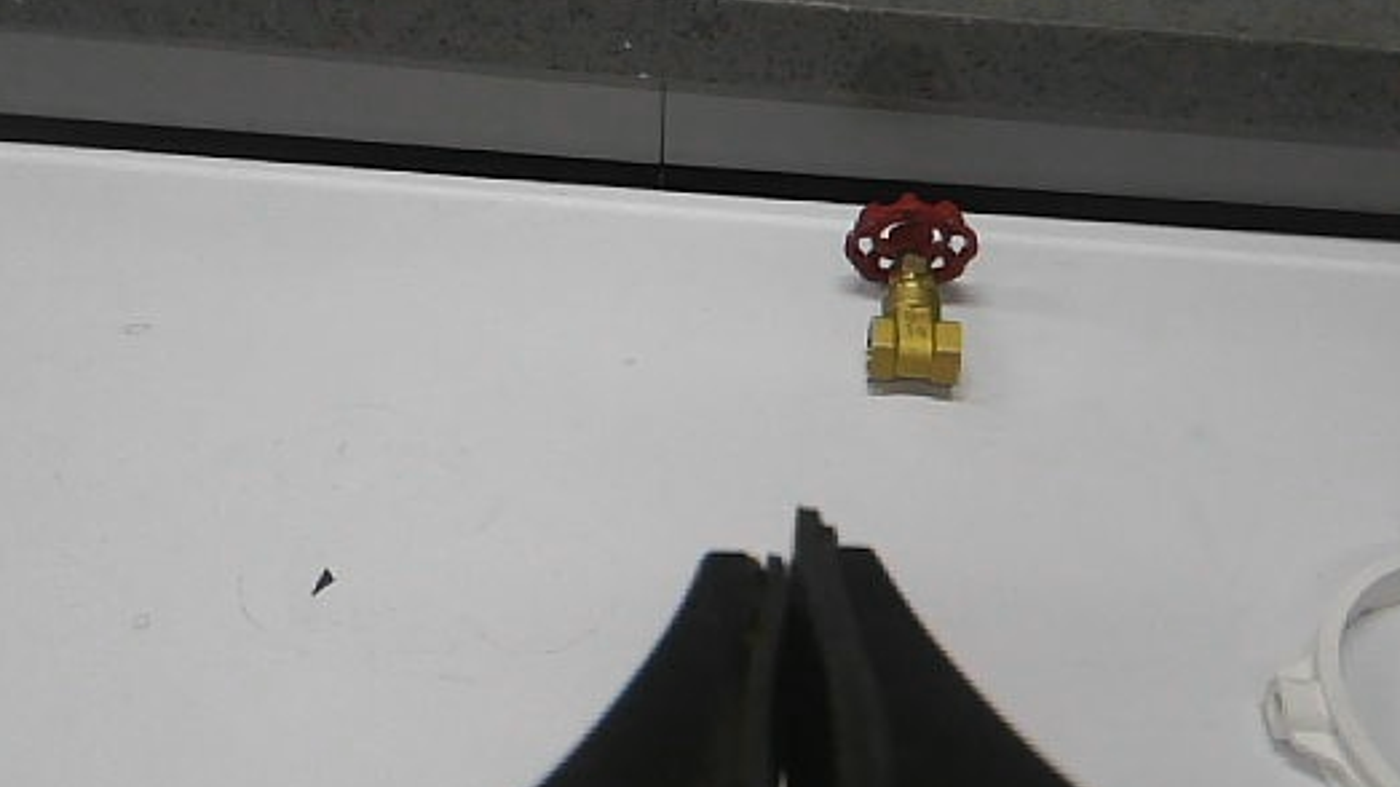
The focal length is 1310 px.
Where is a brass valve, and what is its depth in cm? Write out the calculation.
Location: (908, 244)
Edge pixels: (905, 379), (913, 195)
Size in the image = sqrt((913 - 905)^2 + (379 - 195)^2) = 184 px
Actual size ≈ 7.4 cm
Distance = focal length * actual size / size in the image = 1310 * 7.4 / 184 = 52.7 cm
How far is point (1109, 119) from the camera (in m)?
0.551
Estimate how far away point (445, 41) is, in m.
0.540
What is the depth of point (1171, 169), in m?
0.576
